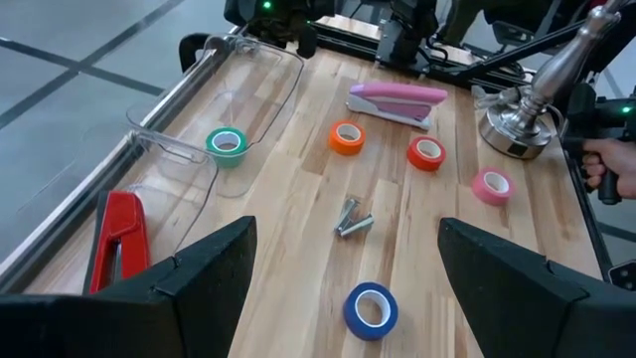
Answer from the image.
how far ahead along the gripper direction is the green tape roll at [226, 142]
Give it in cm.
41.1 centimeters
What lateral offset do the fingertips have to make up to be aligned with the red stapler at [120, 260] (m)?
0.227 meters left
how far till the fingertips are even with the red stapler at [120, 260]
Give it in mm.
199 millimeters
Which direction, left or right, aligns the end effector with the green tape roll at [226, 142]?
Left
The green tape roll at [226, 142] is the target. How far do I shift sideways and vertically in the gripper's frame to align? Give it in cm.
16.3 centimeters left, 6.3 centimeters down
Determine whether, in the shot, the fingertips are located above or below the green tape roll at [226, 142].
Below
